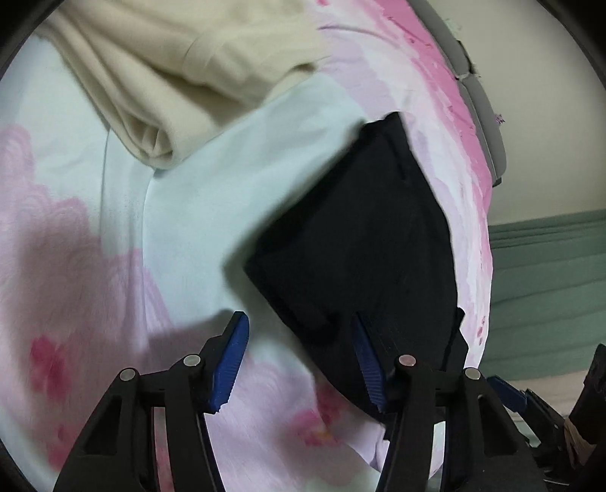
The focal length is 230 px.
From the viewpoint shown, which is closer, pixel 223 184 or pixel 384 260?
pixel 223 184

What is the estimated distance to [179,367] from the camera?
0.213 feet

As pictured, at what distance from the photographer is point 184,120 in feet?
0.304

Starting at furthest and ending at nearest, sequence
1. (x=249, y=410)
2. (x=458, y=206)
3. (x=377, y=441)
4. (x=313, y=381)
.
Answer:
1. (x=458, y=206)
2. (x=377, y=441)
3. (x=313, y=381)
4. (x=249, y=410)

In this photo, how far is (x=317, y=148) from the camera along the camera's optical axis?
0.551 ft

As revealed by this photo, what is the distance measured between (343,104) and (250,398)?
260 mm

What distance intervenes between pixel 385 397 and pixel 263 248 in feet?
0.269

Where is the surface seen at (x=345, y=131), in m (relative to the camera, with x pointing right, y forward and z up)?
(0.040, 0.186, 0.113)

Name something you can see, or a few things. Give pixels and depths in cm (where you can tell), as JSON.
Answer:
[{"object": "pants", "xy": [364, 242], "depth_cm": 15.6}, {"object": "grey headboard", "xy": [489, 114]}]

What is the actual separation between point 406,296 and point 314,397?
0.126m

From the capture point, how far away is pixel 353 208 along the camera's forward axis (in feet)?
0.480

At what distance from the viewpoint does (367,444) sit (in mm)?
203

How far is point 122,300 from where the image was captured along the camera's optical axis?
0.287 ft

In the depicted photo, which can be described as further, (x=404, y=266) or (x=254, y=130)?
(x=404, y=266)

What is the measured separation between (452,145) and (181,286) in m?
0.695

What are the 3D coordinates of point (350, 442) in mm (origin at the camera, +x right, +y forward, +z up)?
(54, 185, -199)

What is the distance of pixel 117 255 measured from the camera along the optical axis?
3.44 inches

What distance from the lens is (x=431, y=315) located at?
260 mm
